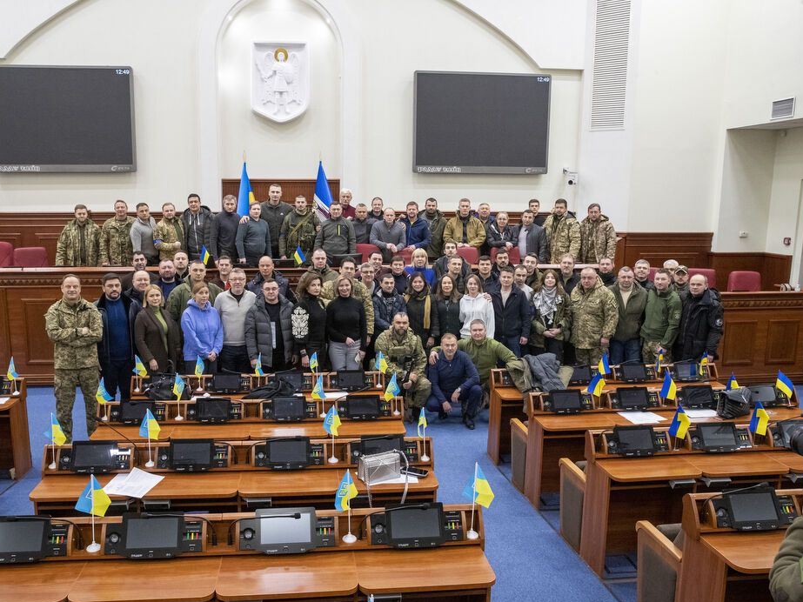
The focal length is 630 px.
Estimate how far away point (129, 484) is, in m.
3.934
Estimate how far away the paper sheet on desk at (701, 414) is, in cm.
534.4
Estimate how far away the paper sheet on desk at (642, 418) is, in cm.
523.4
